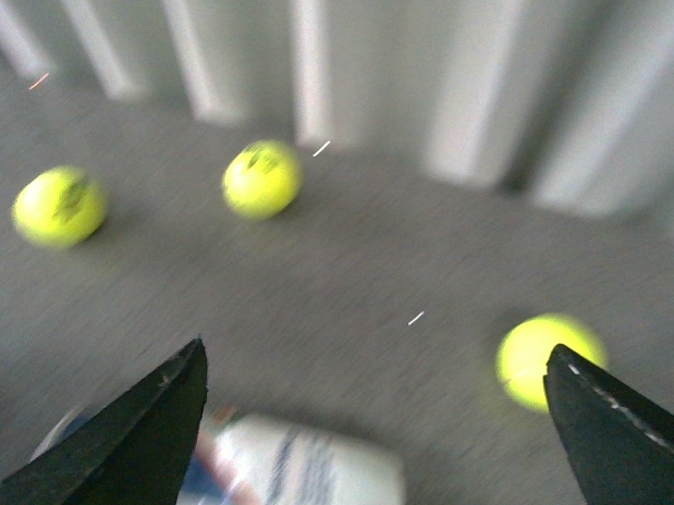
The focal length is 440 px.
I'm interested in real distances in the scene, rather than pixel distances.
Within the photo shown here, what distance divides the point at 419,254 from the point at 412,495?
0.21 m

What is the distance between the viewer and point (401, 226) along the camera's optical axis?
17.71 inches

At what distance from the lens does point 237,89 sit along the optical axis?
1.704 feet

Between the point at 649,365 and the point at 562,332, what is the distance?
118 mm

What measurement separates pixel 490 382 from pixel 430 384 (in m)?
0.05

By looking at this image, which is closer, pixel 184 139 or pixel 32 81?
pixel 184 139

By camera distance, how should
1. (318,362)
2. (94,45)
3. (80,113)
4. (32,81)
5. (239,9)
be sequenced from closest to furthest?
1. (318,362)
2. (239,9)
3. (94,45)
4. (80,113)
5. (32,81)

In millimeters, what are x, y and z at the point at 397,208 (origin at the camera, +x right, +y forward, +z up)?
(65, 467, 47)

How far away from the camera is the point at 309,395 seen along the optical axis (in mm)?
340

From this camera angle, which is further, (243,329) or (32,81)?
(32,81)

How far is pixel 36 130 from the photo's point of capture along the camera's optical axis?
544 mm

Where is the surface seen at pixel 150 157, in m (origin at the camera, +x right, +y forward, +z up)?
(-0.222, 0.514, 0.114)

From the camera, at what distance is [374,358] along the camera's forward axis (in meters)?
0.36

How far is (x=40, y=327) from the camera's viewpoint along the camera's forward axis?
38.3 centimetres

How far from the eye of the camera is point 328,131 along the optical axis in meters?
0.50

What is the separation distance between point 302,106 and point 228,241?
0.641 ft

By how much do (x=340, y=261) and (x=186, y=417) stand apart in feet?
1.10

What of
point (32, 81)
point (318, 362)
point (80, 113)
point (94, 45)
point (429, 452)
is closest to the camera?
point (429, 452)

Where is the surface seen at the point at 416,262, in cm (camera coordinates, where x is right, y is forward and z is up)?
(7.7, 42.1, -1.0)

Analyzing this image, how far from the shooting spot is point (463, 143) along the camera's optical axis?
0.46m

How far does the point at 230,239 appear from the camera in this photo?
43.8 cm

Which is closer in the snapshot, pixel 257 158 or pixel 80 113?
pixel 257 158
